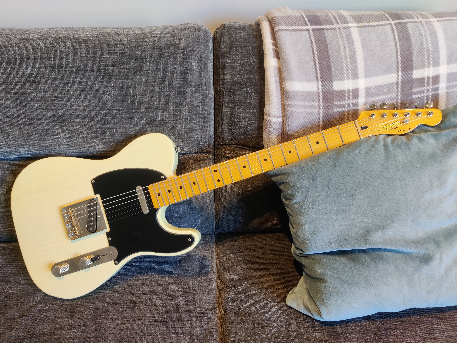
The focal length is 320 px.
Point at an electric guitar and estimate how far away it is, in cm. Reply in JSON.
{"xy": [139, 198], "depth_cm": 70.0}
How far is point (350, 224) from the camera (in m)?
0.617
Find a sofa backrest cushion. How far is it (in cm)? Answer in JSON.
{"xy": [242, 130], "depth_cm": 78.4}
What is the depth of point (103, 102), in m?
0.735
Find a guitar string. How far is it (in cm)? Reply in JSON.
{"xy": [257, 168], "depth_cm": 68.4}
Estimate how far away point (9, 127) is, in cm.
74.3
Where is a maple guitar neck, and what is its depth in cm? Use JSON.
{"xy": [290, 152], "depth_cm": 67.8}
